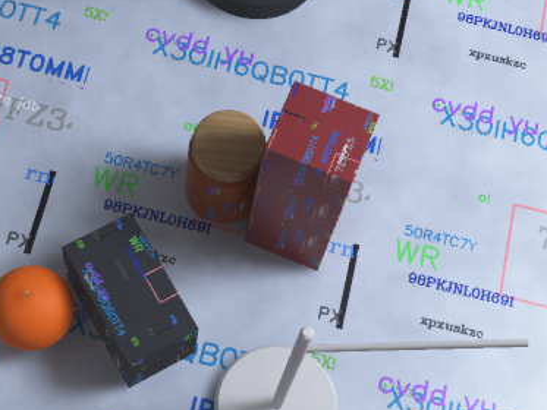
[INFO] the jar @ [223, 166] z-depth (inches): 42.9
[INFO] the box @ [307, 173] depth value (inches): 39.5
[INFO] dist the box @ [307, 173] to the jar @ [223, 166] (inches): 4.4
